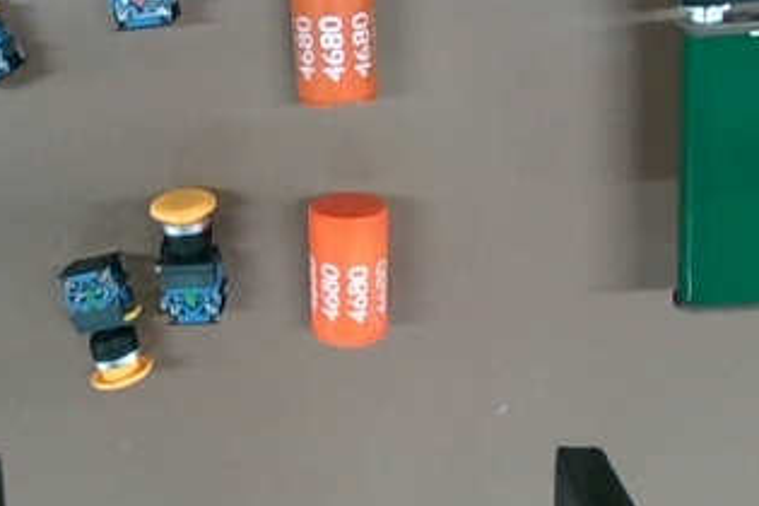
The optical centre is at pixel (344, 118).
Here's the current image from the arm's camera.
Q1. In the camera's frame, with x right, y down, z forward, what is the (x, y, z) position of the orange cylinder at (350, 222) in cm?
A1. 0.3, 5.9, 52.8

